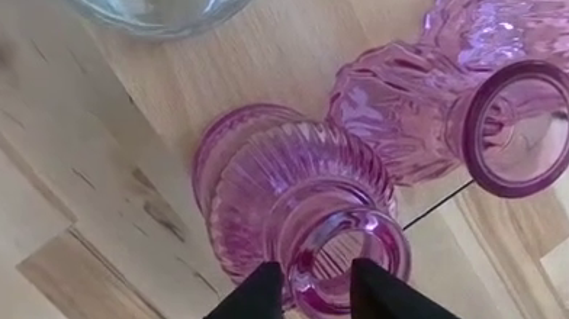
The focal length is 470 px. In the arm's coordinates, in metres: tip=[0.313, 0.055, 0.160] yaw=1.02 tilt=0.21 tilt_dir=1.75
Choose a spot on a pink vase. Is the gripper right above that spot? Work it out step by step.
Pink vase: pixel (291, 179)
Where the gripper would land: (311, 270)
Gap right in the picture ≈ 0.000 m
Gap up in the picture ≈ 0.017 m
Picture right, in the arm's axes = (cos(yaw), sin(yaw)) = (cos(1.02), sin(1.02)) = (0.523, 0.852)
Picture up, in the arm's axes = (-sin(yaw), cos(yaw)) = (-0.852, 0.523)
Move = gap right × picture right + gap up × picture up = 0.000 × (0.523, 0.852) + 0.017 × (-0.852, 0.523) = (-0.014, 0.009) m
New position = tip + move = (0.313, 0.055) + (-0.014, 0.009) = (0.299, 0.064) m
Length of the move = √((-0.014)² + 0.009²) = 0.017 m
Lined up (within 0.02 m)? 0.017 < 0.02, so yes
